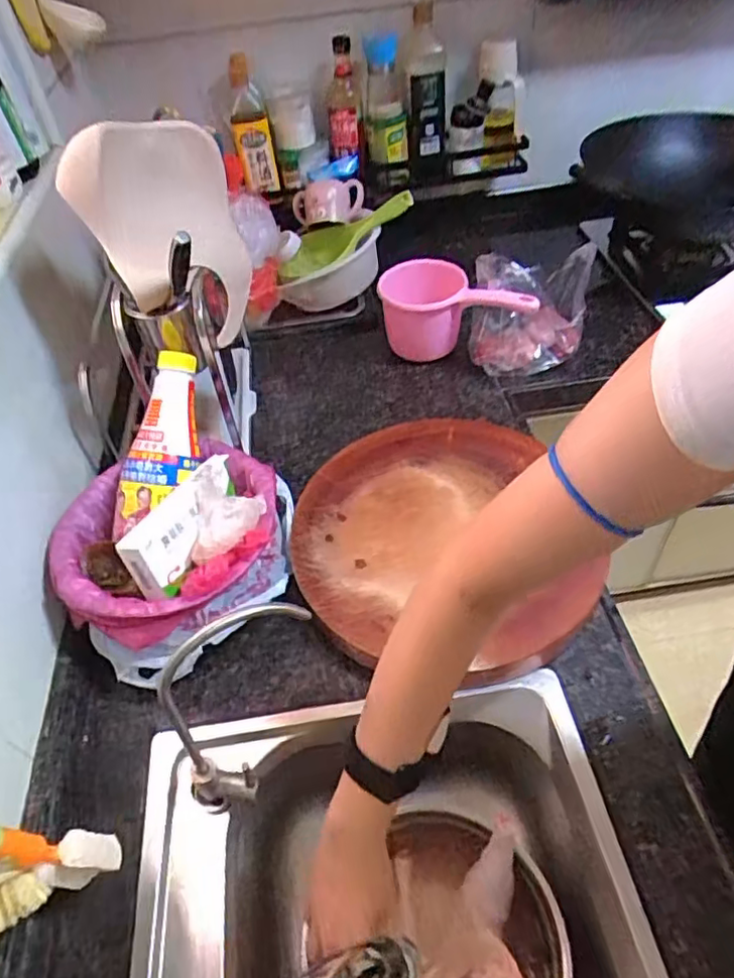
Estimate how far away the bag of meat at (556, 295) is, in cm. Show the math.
Edge pixels: (495, 253), (495, 378)
Real size ≈ 19.1 cm
Apparent size = 378 − 253 = 125 px
Focal length ≈ 620 px
Distance = focal length × real size ÷ apparent size = 620 × 19.1 ÷ 125 = 94.7 cm
